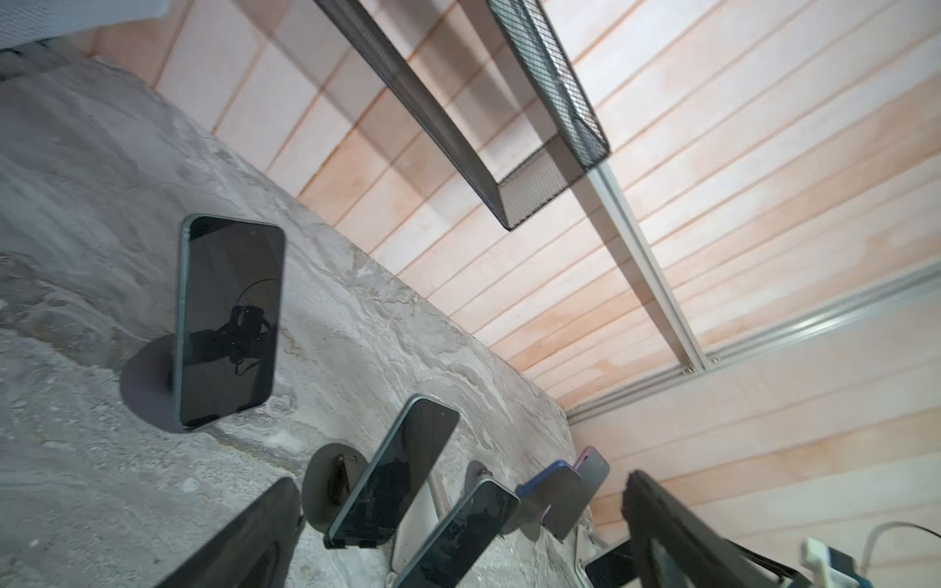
**Question:** What are the components, in millimeters, of the vector that starts at the fingertips and ends at the phone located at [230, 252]? Use camera axes x right, y down, z forward.
**Answer:** -166, -86, 145

